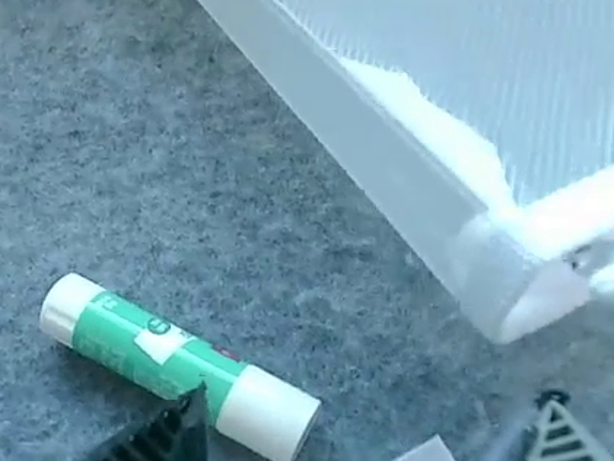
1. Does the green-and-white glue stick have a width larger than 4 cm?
No
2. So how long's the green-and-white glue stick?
8.5 cm
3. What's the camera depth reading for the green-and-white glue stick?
18.2 cm
